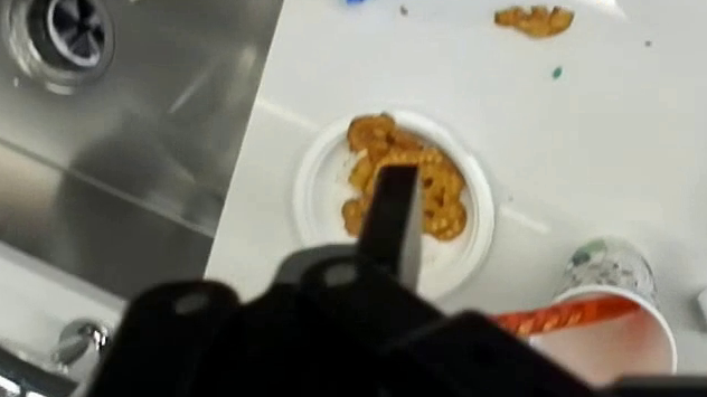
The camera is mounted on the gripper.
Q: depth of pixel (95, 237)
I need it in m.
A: 0.836 meters
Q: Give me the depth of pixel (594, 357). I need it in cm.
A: 58.8 centimeters
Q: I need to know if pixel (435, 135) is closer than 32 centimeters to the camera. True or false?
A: false
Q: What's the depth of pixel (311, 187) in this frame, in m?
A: 0.645 meters
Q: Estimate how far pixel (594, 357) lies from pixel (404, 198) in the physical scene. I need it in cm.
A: 48.7 centimeters
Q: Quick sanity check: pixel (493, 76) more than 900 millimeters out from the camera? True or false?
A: false
